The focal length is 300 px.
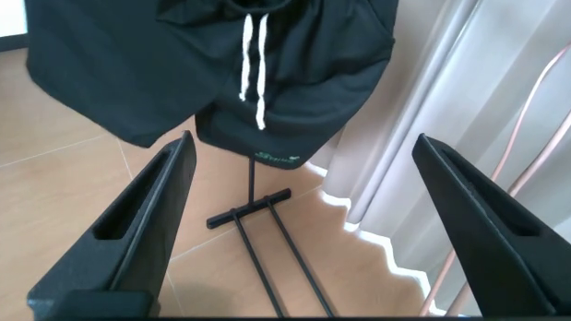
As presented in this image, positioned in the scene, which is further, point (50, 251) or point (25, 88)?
point (25, 88)

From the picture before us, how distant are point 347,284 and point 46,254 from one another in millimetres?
1187

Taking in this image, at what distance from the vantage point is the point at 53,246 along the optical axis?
1.14m

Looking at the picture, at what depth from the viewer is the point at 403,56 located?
3.050 feet

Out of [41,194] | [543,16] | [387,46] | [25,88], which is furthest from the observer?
[25,88]

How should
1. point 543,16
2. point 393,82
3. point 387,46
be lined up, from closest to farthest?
point 387,46, point 543,16, point 393,82

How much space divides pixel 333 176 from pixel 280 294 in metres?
0.61

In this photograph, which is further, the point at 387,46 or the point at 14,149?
the point at 14,149

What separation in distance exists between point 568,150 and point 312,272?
0.93 metres

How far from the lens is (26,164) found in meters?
1.36

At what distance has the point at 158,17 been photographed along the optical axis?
0.44 metres

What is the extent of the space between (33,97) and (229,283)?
1.57 metres

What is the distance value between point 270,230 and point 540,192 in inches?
38.38

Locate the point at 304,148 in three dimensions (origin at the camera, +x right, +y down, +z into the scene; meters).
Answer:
(0.041, -0.026, 0.636)

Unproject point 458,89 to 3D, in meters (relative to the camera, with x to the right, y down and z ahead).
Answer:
(0.482, -0.196, 0.822)

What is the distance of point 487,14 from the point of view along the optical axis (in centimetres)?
68.4

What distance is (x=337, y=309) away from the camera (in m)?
1.16

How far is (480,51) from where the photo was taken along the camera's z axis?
28.96 inches

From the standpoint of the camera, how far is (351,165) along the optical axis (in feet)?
4.51

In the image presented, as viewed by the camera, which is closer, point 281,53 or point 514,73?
point 281,53

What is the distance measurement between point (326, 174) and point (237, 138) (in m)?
0.98

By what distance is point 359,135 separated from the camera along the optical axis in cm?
125.4

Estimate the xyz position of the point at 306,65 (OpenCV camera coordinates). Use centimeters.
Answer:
(3.4, -15.2, 47.8)
